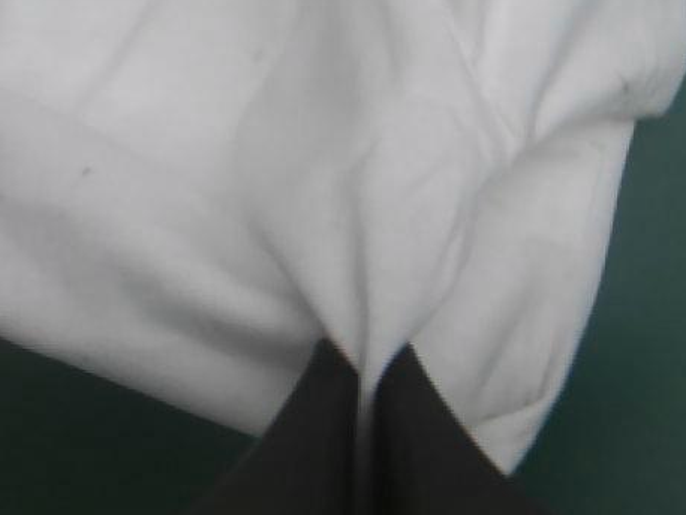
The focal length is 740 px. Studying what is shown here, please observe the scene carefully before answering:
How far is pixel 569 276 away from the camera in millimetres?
185

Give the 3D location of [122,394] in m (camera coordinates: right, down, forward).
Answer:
(-0.062, 0.038, 0.215)

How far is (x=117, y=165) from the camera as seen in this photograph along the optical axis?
0.181 metres

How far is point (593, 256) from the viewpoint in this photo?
0.189 metres

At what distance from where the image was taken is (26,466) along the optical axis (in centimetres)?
22.1

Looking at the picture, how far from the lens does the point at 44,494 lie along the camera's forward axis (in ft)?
0.724

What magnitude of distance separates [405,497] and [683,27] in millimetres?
167

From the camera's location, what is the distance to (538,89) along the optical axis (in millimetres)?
172

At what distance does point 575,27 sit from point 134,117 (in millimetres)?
113

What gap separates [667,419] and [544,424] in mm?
31

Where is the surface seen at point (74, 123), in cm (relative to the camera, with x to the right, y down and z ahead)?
(-6.7, -3.4, 18.5)

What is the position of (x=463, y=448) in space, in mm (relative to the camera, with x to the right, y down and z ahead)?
(14, 22, 88)

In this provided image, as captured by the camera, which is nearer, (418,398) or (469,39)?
(418,398)

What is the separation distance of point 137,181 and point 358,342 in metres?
0.086

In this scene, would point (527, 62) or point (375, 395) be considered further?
point (527, 62)

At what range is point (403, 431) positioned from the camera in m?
0.091

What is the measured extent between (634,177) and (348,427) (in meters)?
0.134

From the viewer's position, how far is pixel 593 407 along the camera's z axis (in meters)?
0.197

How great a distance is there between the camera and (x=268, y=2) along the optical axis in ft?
0.634

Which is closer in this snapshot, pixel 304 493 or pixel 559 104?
pixel 304 493

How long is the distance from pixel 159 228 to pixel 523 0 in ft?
0.332
